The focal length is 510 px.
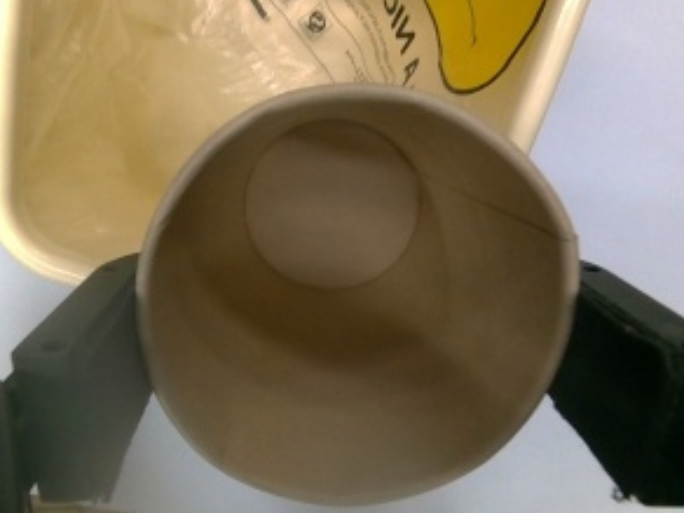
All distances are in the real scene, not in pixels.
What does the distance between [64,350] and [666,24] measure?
0.332 metres

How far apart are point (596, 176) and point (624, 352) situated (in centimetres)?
26.5

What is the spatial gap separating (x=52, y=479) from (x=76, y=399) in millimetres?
12

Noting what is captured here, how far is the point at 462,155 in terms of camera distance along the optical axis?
8.6 cm

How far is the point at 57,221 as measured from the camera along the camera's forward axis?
167mm

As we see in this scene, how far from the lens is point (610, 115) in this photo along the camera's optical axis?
0.974ft

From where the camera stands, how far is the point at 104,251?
6.84 inches

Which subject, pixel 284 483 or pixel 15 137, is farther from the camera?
pixel 15 137

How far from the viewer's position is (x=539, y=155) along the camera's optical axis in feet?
0.988

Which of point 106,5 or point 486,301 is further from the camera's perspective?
point 106,5

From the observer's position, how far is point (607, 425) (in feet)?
0.257

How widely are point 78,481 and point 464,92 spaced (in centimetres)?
17.6

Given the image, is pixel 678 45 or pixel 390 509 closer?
pixel 678 45

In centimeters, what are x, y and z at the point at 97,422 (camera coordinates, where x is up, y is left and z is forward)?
(-2.3, 3.3, 6.6)

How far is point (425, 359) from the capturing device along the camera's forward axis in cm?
10.4

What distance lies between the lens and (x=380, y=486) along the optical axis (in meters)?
0.082

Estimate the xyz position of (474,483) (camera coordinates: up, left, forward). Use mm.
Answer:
(-163, -94, 376)

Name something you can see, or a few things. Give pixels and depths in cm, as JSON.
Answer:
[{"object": "cup", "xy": [352, 310], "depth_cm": 14.7}]
